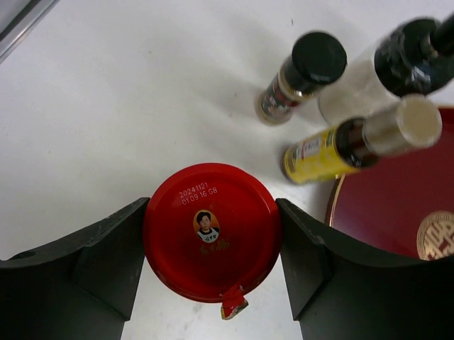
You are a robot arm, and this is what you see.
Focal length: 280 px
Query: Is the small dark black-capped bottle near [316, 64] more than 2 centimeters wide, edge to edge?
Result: yes
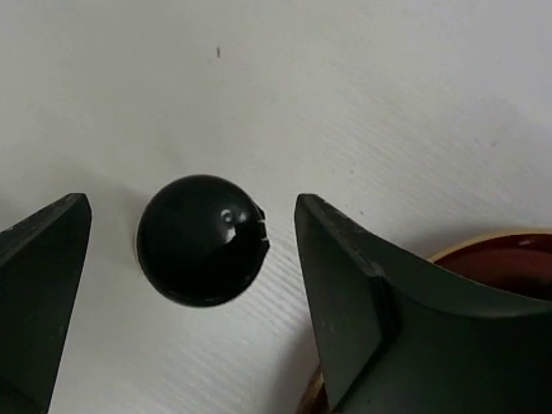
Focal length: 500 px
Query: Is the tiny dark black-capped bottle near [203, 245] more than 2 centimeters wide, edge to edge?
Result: yes
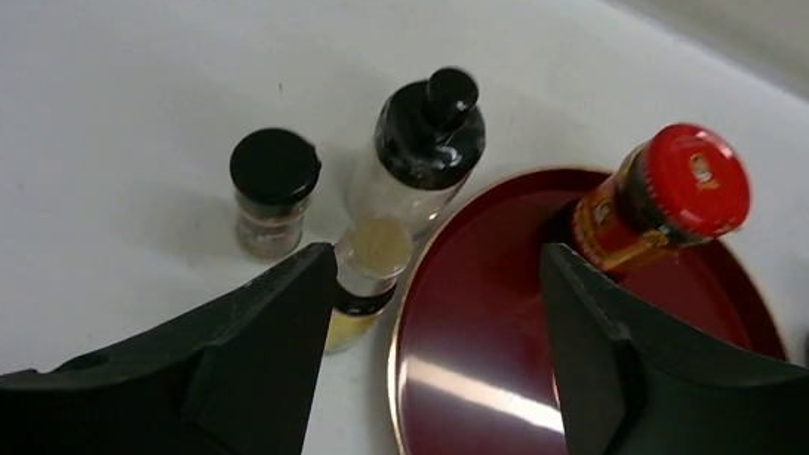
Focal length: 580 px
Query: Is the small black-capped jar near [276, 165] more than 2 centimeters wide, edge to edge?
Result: yes
